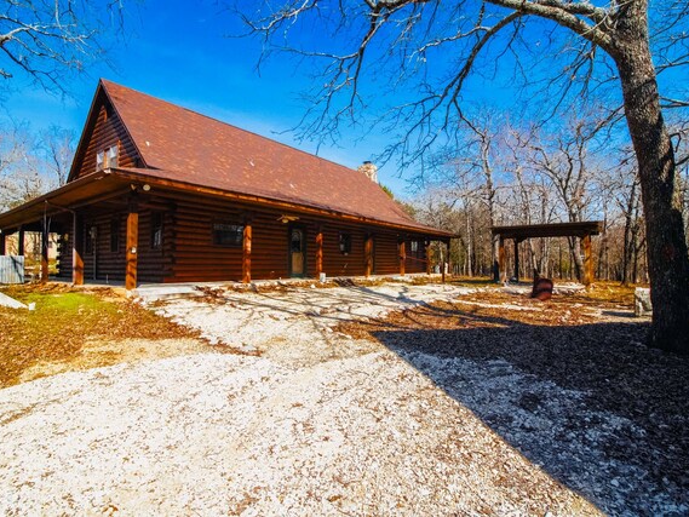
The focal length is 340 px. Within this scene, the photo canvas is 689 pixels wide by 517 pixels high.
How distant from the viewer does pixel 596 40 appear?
15.9ft

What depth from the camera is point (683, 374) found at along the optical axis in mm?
3867

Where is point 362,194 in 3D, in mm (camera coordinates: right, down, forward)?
(1064, -3844, 20630)

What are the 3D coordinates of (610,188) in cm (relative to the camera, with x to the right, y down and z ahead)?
(1592, -421, 2088)

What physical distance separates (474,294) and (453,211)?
2567cm

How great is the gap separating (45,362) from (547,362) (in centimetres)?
638

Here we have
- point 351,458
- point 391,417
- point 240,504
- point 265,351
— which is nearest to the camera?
point 240,504

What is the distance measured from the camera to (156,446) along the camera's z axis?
99.4 inches

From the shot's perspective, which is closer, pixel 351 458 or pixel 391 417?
pixel 351 458

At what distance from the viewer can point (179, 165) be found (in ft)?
36.3

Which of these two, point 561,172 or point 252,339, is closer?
point 252,339

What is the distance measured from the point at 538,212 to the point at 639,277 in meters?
10.2

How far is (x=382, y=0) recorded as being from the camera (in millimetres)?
4923

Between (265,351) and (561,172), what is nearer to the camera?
(265,351)

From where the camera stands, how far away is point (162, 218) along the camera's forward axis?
36.3 feet

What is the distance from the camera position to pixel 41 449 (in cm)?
244

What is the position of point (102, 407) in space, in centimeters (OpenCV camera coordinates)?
(-221, 136, 310)

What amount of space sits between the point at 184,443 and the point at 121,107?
1346 centimetres

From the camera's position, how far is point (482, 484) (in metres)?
2.14

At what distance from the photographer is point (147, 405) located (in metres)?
3.16

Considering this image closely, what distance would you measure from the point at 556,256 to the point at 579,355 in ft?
147

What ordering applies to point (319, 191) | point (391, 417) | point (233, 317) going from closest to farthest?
1. point (391, 417)
2. point (233, 317)
3. point (319, 191)

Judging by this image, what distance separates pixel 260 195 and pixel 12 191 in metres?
32.6
